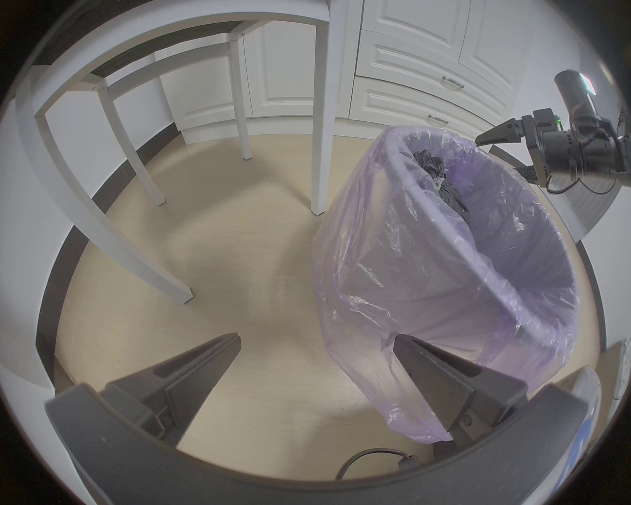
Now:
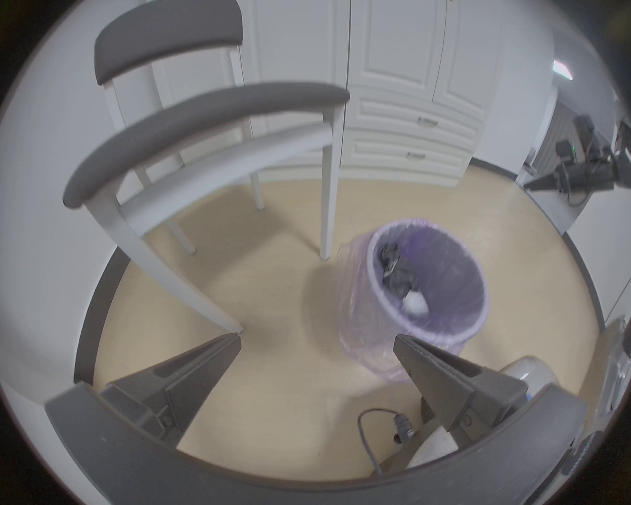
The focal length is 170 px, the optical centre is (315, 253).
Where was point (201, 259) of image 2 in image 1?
[167, 210]
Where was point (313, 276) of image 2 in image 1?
[298, 233]
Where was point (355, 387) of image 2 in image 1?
[342, 401]
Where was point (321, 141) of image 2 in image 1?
[310, 13]
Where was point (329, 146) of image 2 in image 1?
[325, 25]
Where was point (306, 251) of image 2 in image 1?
[294, 202]
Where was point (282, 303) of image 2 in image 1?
[249, 265]
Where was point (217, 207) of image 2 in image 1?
[200, 159]
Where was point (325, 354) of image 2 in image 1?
[300, 347]
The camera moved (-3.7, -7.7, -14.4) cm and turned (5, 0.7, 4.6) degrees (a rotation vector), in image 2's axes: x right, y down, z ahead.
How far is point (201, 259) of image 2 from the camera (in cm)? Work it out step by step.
Same point in image 1: (167, 210)
Lens distortion: too large to triangulate
Depth ≈ 54.1 cm
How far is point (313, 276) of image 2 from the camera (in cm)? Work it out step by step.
Same point in image 1: (298, 233)
Lens distortion: small
Corrected for the turn = (298, 233) rotated by (-5, -0.7, -4.6) degrees = (295, 249)
Parallax in y = 249 − 276 = -27 px
Pixels from centre = 249 − 253 = -4 px
Depth = (focal length × move down − pixels from centre × move ahead) ÷ parallax = (170 × (-7.7) − (-4) × (-14.4)) ÷ (-27) = (-1309 − 57.6) ÷ (-27) = -1366.6 ÷ (-27) = 50.6 cm
